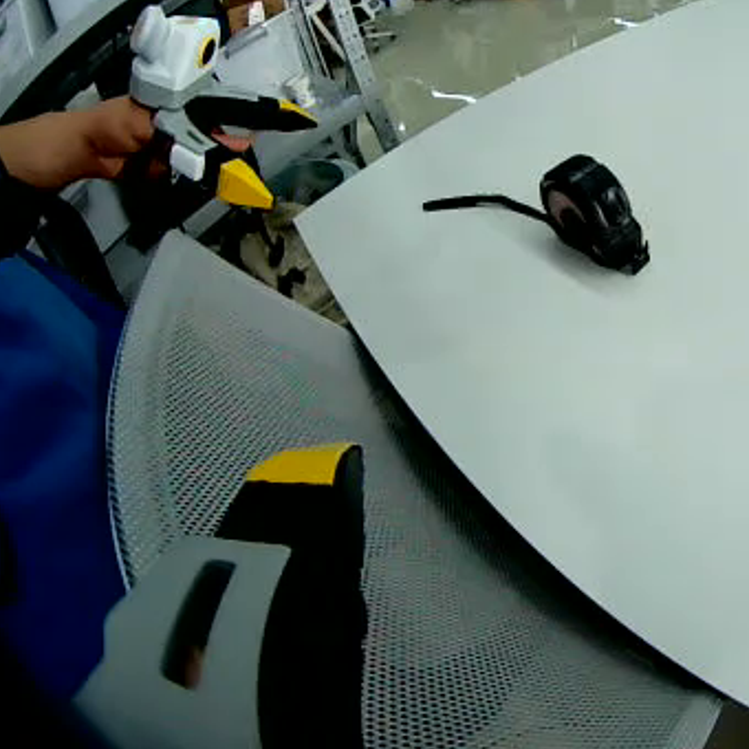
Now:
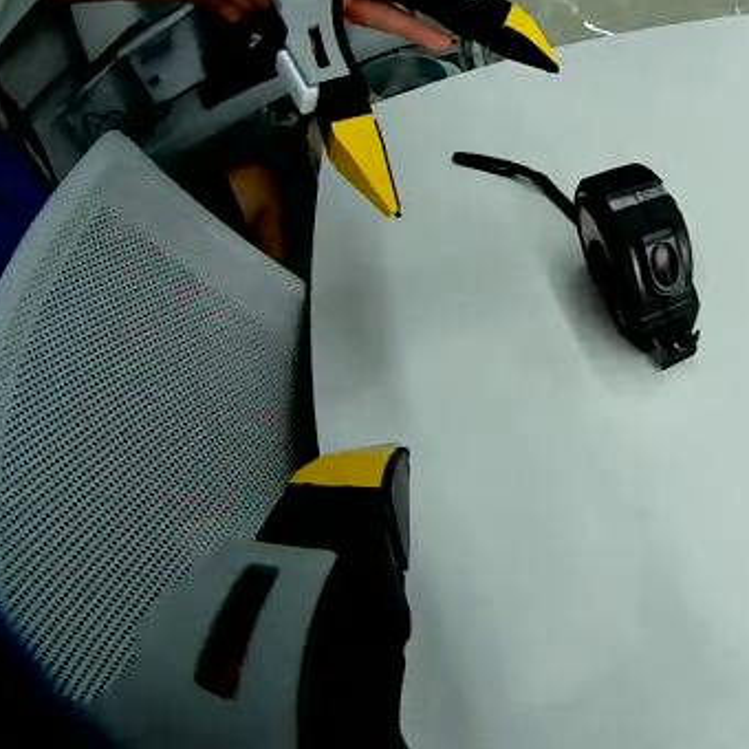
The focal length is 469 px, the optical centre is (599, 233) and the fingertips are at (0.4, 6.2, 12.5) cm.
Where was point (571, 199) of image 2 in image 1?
[534, 198]
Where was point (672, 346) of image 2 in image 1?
[634, 258]
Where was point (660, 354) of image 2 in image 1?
[628, 267]
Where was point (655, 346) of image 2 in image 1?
[624, 264]
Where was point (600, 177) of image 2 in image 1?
[556, 168]
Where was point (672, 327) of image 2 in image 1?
[629, 244]
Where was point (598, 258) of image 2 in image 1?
[571, 220]
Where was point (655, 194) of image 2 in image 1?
[594, 166]
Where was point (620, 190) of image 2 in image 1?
[572, 171]
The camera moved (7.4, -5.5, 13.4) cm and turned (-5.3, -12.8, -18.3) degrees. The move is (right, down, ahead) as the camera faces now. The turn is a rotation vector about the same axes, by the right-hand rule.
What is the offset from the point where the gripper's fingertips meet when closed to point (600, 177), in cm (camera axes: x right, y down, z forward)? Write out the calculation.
Same point in image 1: (556, 168)
Lens distortion: small
Without the rotation = (556, 168) rotated by (5.3, 12.8, 18.3) degrees = (690, 129)
Parallax in x = 690 − 600 = 90 px
Pixels from centre = 690 − 599 = 91 px
Depth = (focal length × move right − pixels from centre × move ahead) / parallax = (469 × 7.4 − 91 × 13.4) / 90 = (3470.6 − 1219.4) / 90 = 2251.2 / 90 = 25.0 cm
Right of the camera = (x − centre x) × depth / focal length = (600 − 599) × 25.0 / 469 = 0.1 cm
Down from the camera = (y − centre y) × depth / focal length = (177 − 233) × 25.0 / 469 = -3.0 cm
Offset = (right, down, depth) − fingertips = (0.1, -3.0, 25.0) − (0.4, 6.2, 12.5) = (-0.3, -9.2, 12.5) cm
Between the fingers? no
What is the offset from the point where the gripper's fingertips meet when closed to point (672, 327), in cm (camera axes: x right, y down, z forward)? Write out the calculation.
Same point in image 1: (629, 244)
Lens distortion: small
Without the rotation = (629, 244) rotated by (5.3, 12.8, 18.3) degrees = (738, 227)
Parallax in y = 227 − 327 = -100 px
Pixels from centre = 227 − 233 = -6 px
Depth = (focal length × move down − pixels from centre × move ahead) / parallax = (469 × (-5.5) − (-6) × 13.4) / (-100) = (-2579.5 − (-80.4)) / (-100) = -2499.1 / (-100) = 25.0 cm
Right of the camera = (x − centre x) × depth / focal length = (672 − 599) × 25.0 / 469 = 3.9 cm
Down from the camera = (y − centre y) × depth / focal length = (327 − 233) × 25.0 / 469 = 5.0 cm
Offset = (right, down, depth) − fingertips = (3.9, 5.0, 25.0) − (0.4, 6.2, 12.5) = (3.5, -1.2, 12.5) cm
Between the fingers? no
